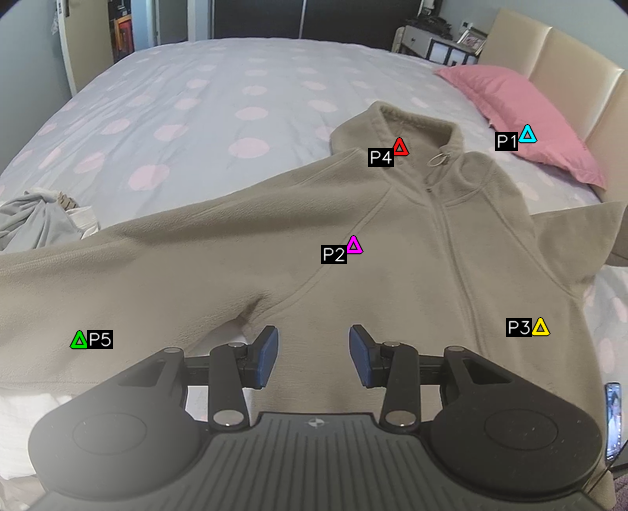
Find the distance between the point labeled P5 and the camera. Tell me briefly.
Its depth is about 0.218 m.
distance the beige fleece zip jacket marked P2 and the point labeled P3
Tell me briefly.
Just about 0.294 m.
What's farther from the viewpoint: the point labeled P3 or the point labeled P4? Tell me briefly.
The point labeled P4 is further away.
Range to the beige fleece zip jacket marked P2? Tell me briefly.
0.347 m.
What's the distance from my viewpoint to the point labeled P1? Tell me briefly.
Maybe 0.673 m.
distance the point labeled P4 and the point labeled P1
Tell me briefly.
Somewhere around 0.584 m.
